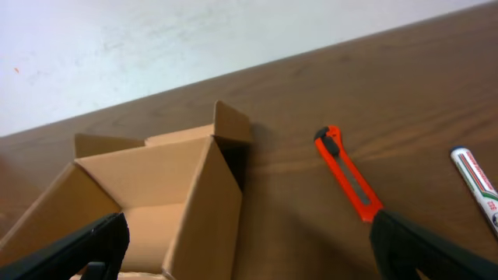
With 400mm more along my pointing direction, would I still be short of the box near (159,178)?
no
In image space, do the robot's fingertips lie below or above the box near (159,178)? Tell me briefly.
In the picture, the robot's fingertips are below the box near (159,178).
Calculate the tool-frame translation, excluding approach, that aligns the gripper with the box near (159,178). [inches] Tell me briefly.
You'd move 4.2in to the left and 4.0in down.
